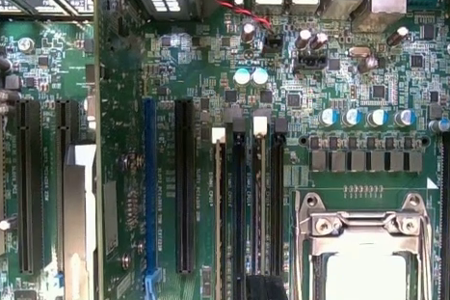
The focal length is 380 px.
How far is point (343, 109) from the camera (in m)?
0.203
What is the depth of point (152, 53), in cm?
20.1
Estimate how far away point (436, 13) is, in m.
0.203
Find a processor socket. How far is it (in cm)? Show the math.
Pixel: (369, 258)
Edges: (297, 265), (431, 265)
Size in the image = 431 − 297 = 134 px
Physical size ≈ 7.3 cm
Distance from the camera = focal length × physical size / size in the image = 380 × 7.3 / 134 = 20.7 cm
